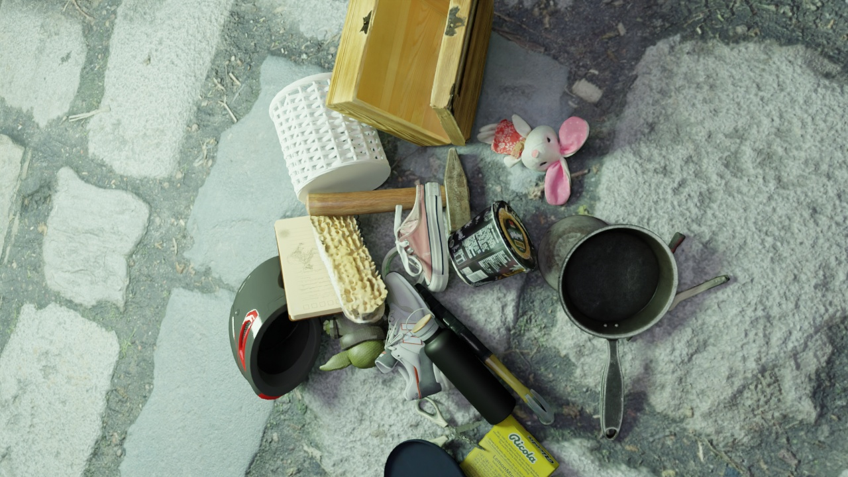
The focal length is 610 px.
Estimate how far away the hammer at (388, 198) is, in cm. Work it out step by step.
Opposite edges: (309, 215), (462, 164)
Real span across the line of sight ≈ 29.6 cm
Apparent span = √((462 - 309)² + (215 - 164)²) = 161 px
Depth = focal length · real span / apparent span = 610 · 29.6 / 161 = 112.1 cm
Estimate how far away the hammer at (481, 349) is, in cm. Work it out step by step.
Opposite edges: (416, 283), (553, 422)
Real span across the line of sight ≈ 33.8 cm
Apparent span = √((553 - 416)² + (422 - 283)²) = 195 px
Depth = focal length · real span / apparent span = 610 · 33.8 / 195 = 105.7 cm
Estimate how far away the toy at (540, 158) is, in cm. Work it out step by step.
Opposite edges: (477, 135), (588, 135)
Real span across the line of sight ≈ 19.6 cm
Apparent span = 588 - 477 = 111 px
Depth = focal length · real span / apparent span = 610 · 19.6 / 111 = 107.7 cm
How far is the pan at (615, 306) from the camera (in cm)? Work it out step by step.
Opposite edges: (639, 227), (603, 436)
Real span across the line of sight ≈ 34.0 cm
Apparent span = √((639 - 603)² + (436 - 227)²) = 212 px
Depth = focal length · real span / apparent span = 610 · 34.0 / 212 = 97.8 cm
